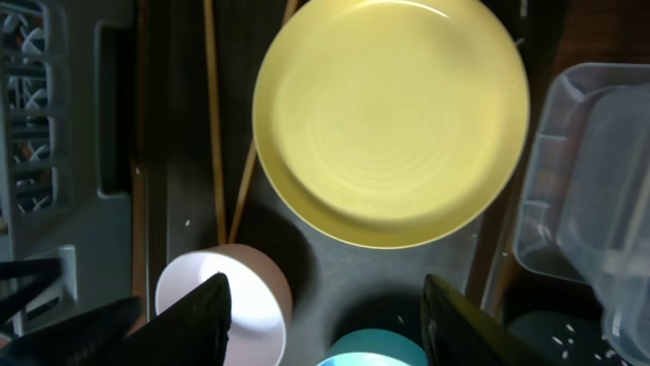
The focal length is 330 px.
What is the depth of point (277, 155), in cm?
26.8
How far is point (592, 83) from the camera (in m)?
0.204
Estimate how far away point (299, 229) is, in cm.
28.0
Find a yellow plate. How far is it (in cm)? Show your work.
Position in the image: (391, 102)
Edges: (253, 124), (526, 124)
Span in the image = 526 - 253 = 273 px
Actual span ≈ 18.9 cm
Distance from the camera = focal length × actual span / span in the image = 330 × 18.9 / 273 = 22.8 cm
